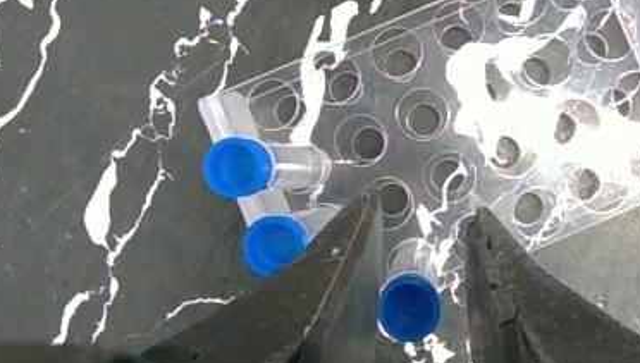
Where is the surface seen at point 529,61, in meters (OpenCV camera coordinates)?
(0.067, -0.039, 0.230)

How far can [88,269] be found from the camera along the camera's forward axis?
258mm

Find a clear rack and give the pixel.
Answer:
[489,102]

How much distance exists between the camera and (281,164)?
9.46 inches

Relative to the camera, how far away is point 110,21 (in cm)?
25.5

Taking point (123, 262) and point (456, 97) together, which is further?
point (123, 262)

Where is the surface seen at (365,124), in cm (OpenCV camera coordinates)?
(1.5, -1.8, 24.0)

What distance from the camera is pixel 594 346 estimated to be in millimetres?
78

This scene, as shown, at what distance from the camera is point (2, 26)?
10.31 inches

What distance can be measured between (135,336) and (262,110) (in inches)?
3.30

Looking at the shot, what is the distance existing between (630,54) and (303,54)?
106 millimetres

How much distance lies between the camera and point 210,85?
0.819 ft

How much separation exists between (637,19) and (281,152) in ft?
0.40

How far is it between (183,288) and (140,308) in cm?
1.6

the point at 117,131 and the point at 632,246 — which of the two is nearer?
the point at 632,246

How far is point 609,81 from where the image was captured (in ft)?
0.74

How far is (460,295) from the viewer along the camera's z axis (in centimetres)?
23.6

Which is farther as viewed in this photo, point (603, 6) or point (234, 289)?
point (234, 289)
